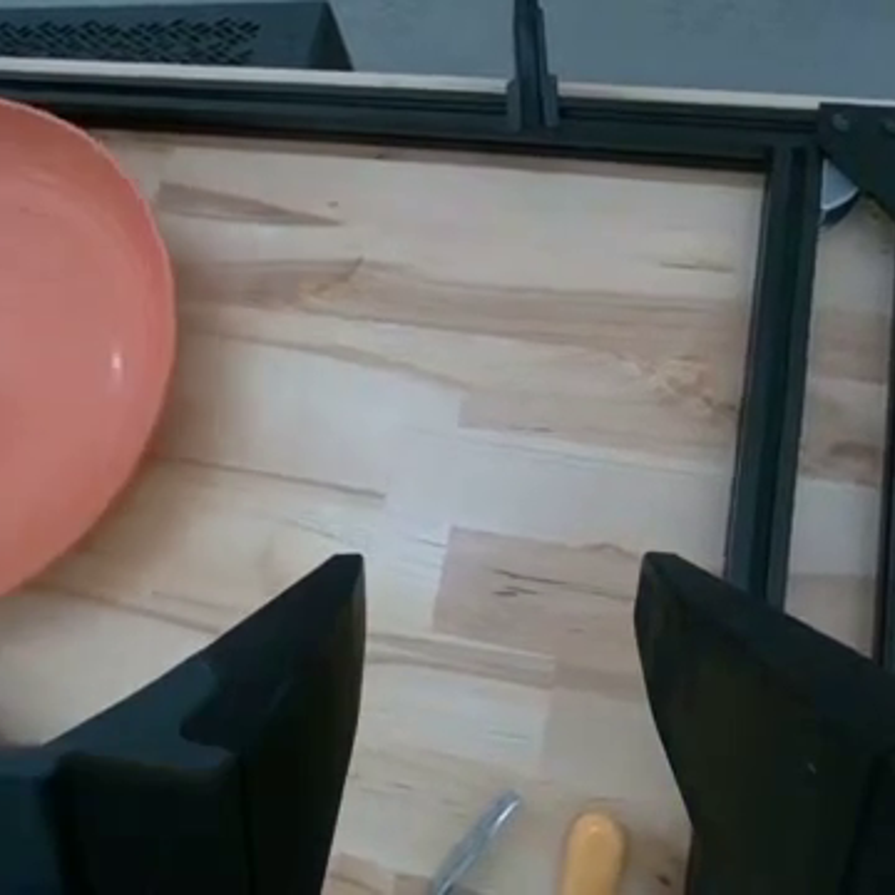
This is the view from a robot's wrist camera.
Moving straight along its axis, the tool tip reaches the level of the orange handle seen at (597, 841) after 0.125 meters.
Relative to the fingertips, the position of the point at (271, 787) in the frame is lower.
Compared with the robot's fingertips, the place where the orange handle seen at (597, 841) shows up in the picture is lower.
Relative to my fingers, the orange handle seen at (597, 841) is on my right.
